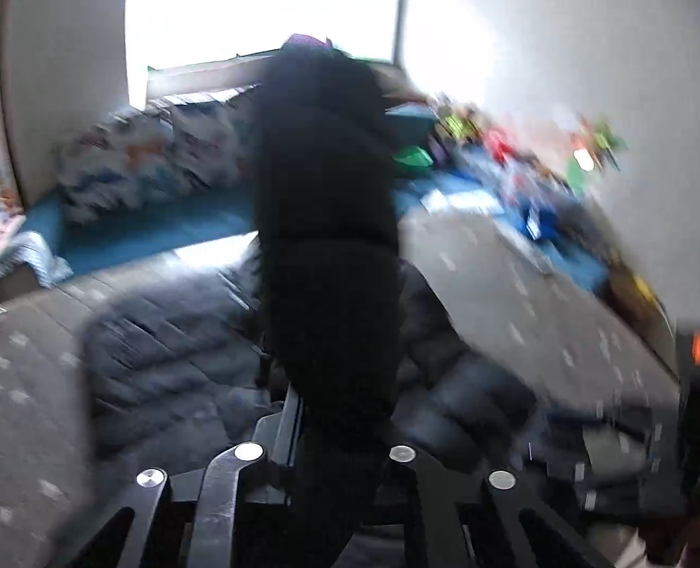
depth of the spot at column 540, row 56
135.7 centimetres
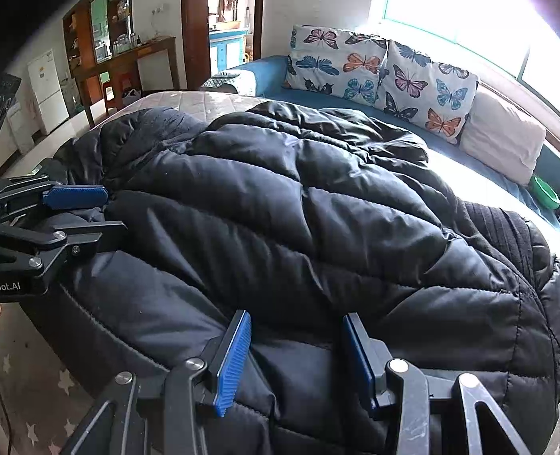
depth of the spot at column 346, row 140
18.4 centimetres
